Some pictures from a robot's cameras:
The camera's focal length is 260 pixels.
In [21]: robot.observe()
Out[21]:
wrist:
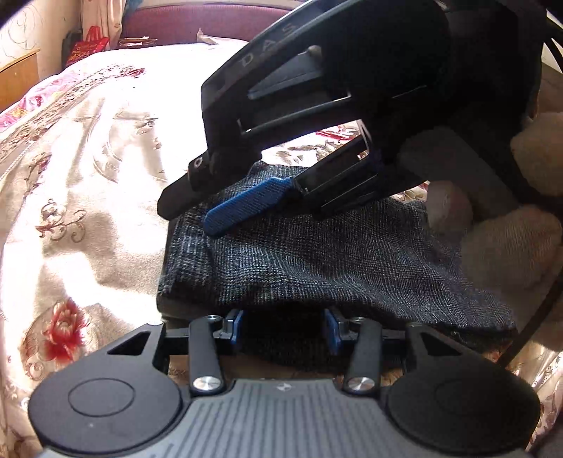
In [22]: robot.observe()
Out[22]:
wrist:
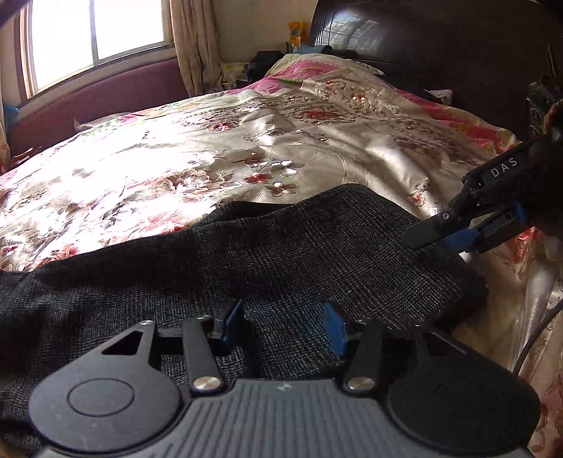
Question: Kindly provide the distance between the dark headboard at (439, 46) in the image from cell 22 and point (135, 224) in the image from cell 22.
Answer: They're about 110.0 cm apart.

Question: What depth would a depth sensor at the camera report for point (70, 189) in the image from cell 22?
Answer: The depth is 38.4 cm.

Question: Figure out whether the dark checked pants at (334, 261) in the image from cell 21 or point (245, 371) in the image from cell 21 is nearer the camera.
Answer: Point (245, 371) in the image from cell 21.

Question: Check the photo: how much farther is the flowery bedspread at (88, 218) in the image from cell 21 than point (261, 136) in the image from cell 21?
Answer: The gap is 10.7 cm.

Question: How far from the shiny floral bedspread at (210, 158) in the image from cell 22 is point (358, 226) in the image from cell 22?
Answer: Close to 30.2 cm.

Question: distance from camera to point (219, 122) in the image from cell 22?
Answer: I'd estimate 62.4 cm.

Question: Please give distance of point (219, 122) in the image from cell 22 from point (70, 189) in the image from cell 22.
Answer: About 40.9 cm, straight-line.

